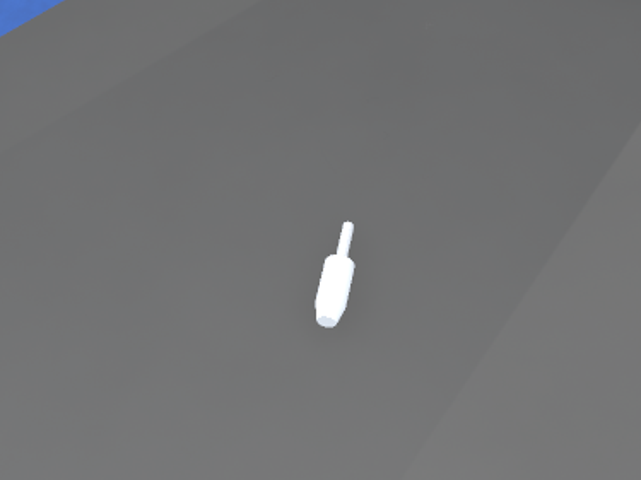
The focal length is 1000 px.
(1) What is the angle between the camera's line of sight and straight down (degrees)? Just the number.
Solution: 37
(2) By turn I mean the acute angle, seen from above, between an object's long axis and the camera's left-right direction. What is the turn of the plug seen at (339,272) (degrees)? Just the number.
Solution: 79
